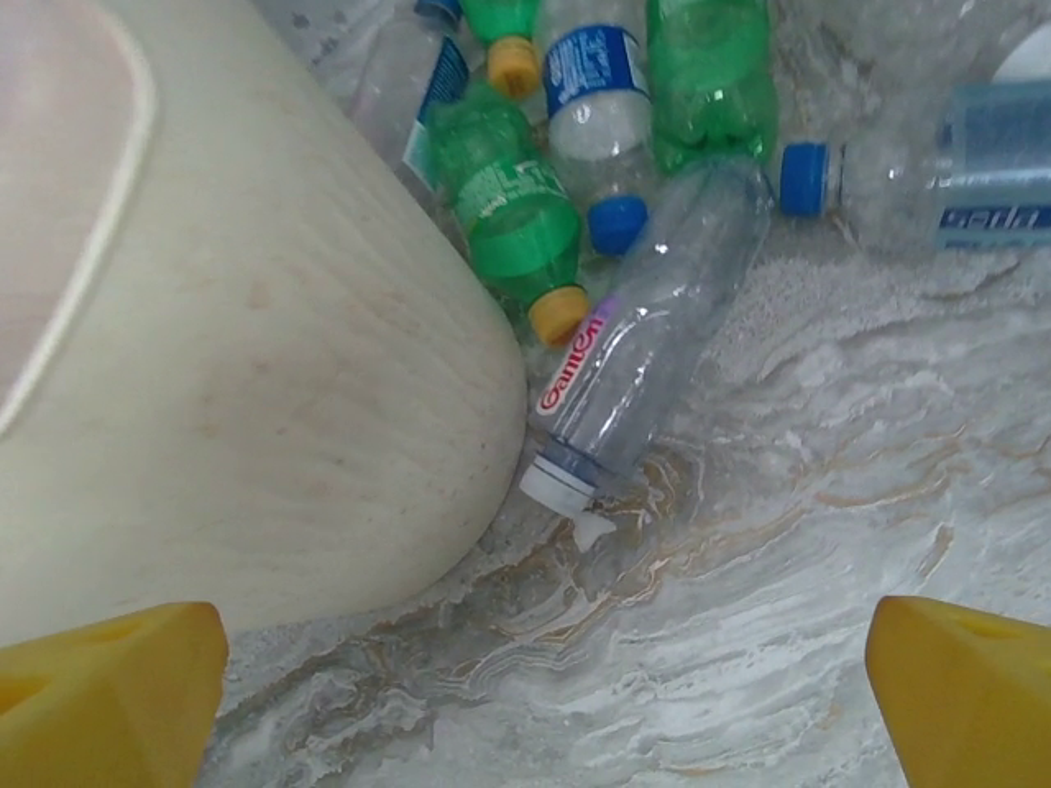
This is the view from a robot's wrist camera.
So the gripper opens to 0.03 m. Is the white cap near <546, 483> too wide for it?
no

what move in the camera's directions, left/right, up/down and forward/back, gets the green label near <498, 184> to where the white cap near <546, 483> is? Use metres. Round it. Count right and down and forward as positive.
[0.02, 0.14, -0.03]

